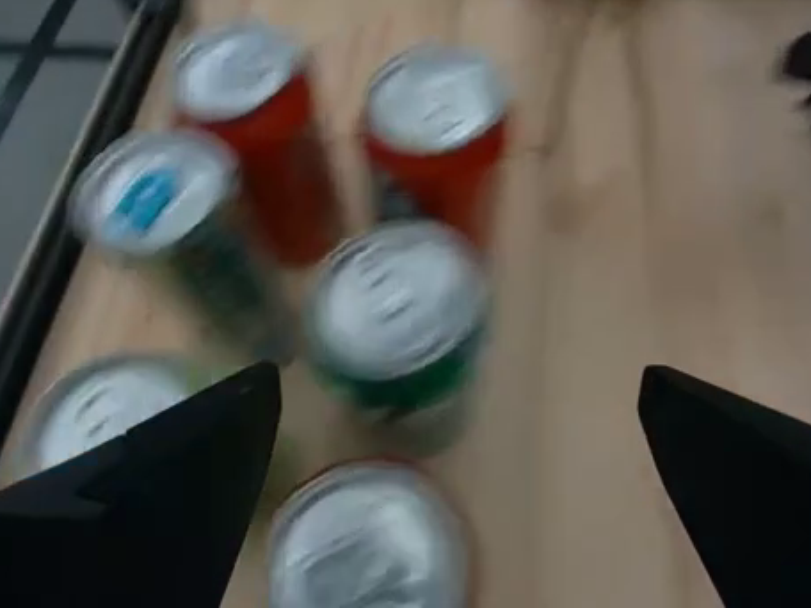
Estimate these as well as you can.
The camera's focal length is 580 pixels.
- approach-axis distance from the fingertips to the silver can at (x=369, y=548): 2.1 cm
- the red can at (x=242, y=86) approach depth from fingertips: 14.3 cm
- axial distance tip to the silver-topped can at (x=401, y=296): 7.2 cm
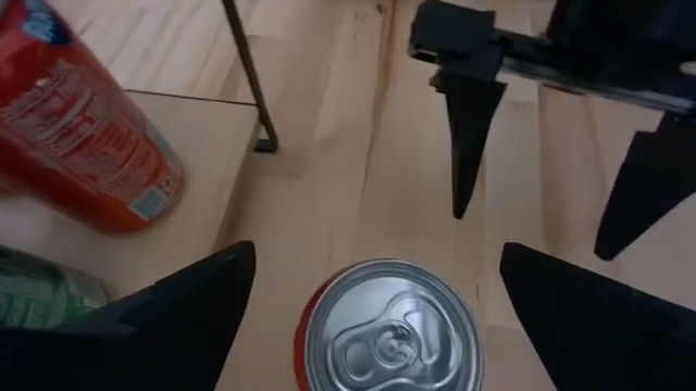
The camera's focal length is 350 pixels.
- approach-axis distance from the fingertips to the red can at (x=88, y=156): 5.0 cm
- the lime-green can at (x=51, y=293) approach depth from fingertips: 2.8 cm
